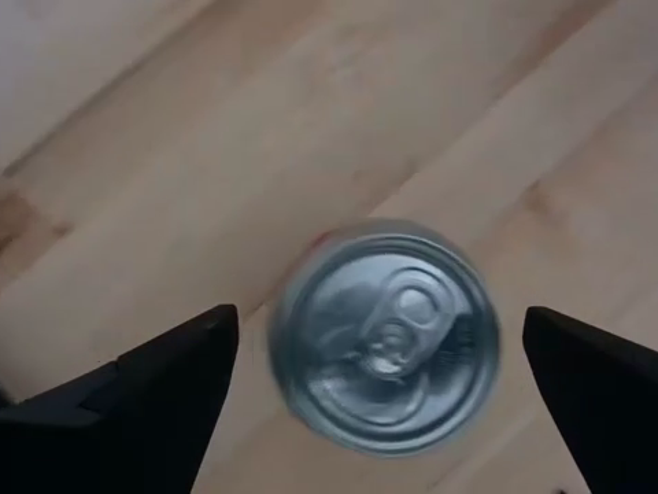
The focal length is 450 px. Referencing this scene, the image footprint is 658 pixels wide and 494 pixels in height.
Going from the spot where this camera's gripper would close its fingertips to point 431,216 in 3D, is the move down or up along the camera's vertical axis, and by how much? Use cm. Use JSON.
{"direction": "up", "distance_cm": 3.7}

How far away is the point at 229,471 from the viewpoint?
0.23 metres

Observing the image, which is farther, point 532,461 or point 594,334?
point 532,461

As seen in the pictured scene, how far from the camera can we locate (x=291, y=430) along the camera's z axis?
0.764ft

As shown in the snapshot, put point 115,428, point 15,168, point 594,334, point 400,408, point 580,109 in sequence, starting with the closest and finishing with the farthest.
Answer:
1. point 115,428
2. point 594,334
3. point 400,408
4. point 15,168
5. point 580,109

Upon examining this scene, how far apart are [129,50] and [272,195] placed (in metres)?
0.10

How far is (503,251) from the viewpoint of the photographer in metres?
0.24

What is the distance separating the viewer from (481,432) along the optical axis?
0.24 meters

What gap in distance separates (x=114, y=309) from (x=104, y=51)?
0.436 ft

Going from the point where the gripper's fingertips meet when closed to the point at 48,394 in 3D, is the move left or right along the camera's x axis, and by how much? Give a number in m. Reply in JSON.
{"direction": "left", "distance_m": 0.054}

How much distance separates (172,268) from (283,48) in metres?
0.13

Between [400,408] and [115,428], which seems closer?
[115,428]

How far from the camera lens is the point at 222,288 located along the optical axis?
23.3 cm

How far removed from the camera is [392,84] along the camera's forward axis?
0.24m

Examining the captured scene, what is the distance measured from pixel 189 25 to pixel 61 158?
96 mm

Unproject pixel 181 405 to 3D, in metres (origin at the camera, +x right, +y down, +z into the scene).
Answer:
(-0.026, 0.028, 0.078)

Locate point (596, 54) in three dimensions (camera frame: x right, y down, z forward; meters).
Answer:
(0.155, -0.112, 0.251)

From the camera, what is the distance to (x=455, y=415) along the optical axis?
0.12 metres

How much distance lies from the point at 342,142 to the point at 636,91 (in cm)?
17.7

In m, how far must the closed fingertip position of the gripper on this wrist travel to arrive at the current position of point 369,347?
0.01

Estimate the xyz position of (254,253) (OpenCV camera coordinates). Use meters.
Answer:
(-0.039, 0.003, 0.234)

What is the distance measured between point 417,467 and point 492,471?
4.3 cm

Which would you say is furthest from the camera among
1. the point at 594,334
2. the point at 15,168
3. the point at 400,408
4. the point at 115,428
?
the point at 15,168

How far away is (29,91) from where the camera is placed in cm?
22.9

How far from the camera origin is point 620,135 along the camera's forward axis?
0.25m

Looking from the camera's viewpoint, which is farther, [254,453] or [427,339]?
[254,453]

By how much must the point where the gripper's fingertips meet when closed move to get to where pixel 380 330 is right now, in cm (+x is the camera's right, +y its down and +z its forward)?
(0.0, 0.2, 0.8)
